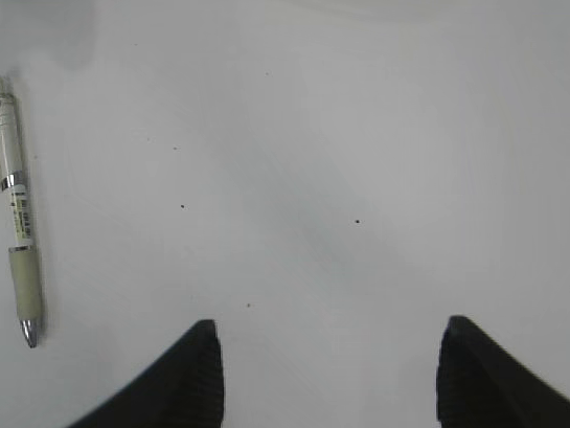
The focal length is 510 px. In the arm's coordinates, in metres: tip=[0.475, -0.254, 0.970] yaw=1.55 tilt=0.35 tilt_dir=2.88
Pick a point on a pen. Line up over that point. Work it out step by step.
Pen: pixel (18, 225)
Where the gripper would land: (295, 242)
Offset right in the picture ~ -0.150 m
Offset up in the picture ~ 0.012 m
Picture right, in the arm's axes = (cos(yaw), sin(yaw)) = (cos(1.55), sin(1.55)) = (0.021, 1.000)
Picture up, in the arm's axes = (-sin(yaw), cos(yaw)) = (-1.000, 0.021)
Move = offset right * picture right + offset up * picture up = -0.150 * (0.021, 1.000) + 0.012 * (-1.000, 0.021) = (-0.015, -0.150) m
New position = tip + move = (0.475, -0.254) + (-0.015, -0.150) = (0.460, -0.404) m
Distance to move = sqrt((-0.015)**2 + (-0.150)**2) = 0.151 m
Lined up to begin with (within 0.02 m)? 0.151 >= 0.02, so no
